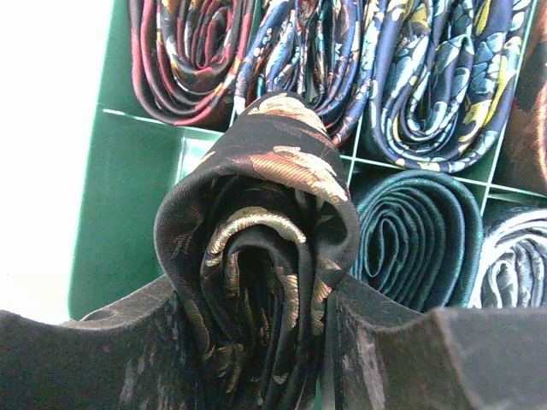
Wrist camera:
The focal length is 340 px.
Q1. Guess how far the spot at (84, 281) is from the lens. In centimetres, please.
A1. The spot at (84, 281) sits about 16.8cm away.

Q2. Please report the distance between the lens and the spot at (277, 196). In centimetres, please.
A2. 9.3cm, roughly.

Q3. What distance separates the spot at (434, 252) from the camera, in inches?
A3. 6.4in, roughly.

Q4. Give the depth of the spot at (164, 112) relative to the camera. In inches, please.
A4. I'd say 6.3in.

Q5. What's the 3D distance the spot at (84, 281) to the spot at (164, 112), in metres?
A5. Around 0.094m.

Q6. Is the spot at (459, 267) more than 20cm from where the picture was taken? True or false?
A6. False

